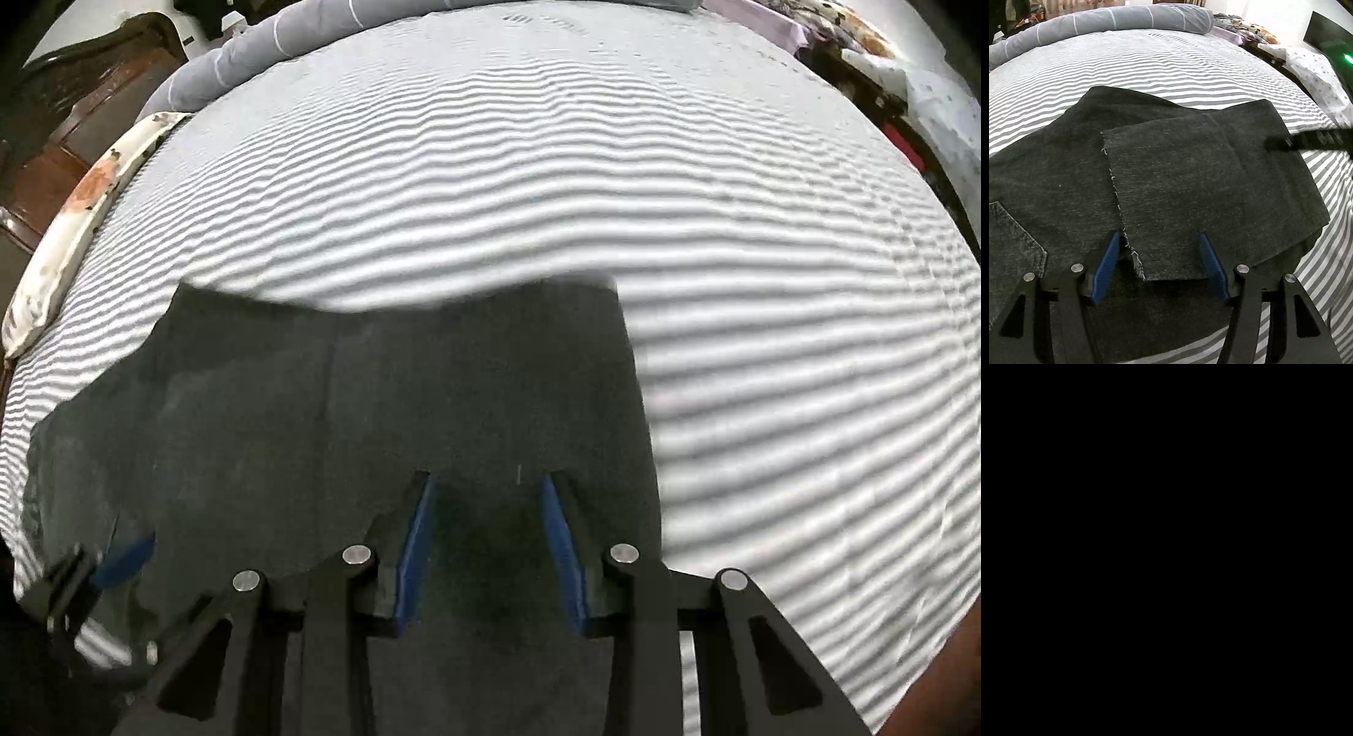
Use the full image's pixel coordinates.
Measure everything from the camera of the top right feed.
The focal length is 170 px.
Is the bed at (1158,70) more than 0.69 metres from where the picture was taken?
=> No.
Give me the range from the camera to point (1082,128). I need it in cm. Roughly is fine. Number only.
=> 16
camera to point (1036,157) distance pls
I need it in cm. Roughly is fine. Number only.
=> 13
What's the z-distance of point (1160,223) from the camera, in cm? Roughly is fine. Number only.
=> 12
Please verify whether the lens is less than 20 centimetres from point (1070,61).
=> No.
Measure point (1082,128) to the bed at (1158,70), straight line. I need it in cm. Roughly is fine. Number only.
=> 21
